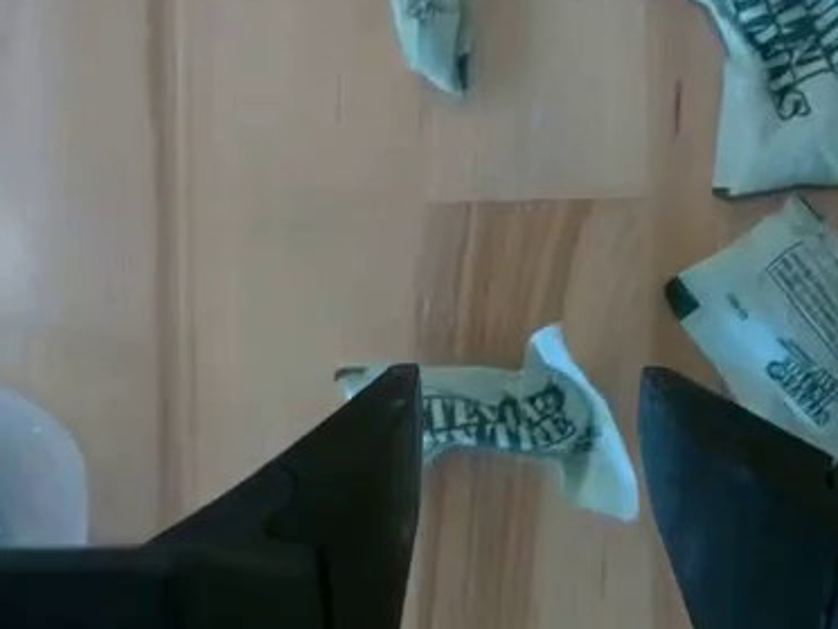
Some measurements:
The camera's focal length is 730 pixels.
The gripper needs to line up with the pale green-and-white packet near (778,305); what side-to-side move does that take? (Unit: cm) Right: 4.1 cm
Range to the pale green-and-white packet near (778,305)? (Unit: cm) 11.9 cm
